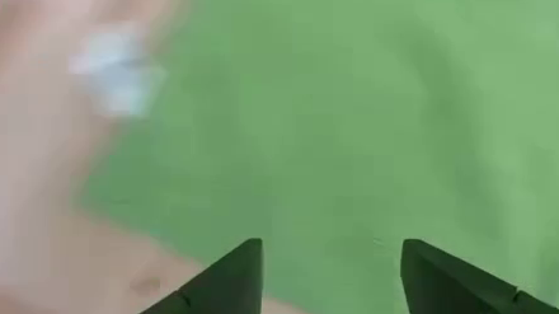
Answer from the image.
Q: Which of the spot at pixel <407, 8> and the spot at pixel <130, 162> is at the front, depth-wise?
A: The spot at pixel <130, 162> sits closer.
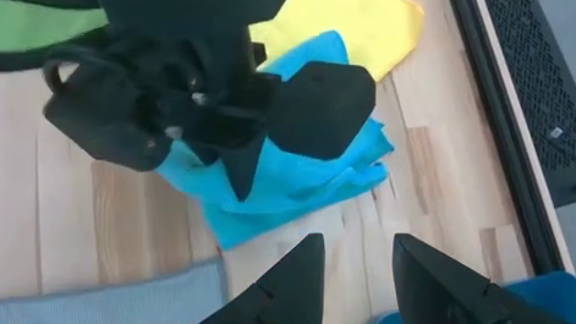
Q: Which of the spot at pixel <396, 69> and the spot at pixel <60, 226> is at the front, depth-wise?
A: The spot at pixel <60, 226> sits closer.
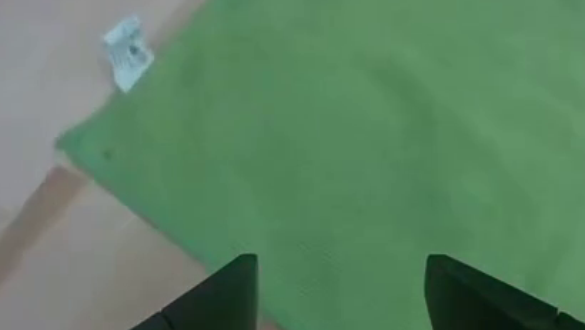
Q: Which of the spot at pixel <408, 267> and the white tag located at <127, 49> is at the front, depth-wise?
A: The spot at pixel <408, 267> sits closer.
